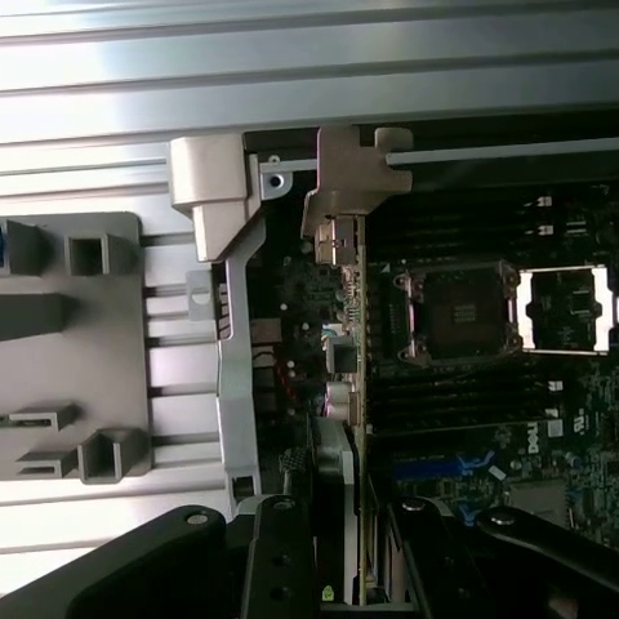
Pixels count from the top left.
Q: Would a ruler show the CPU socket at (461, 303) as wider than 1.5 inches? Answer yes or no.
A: yes
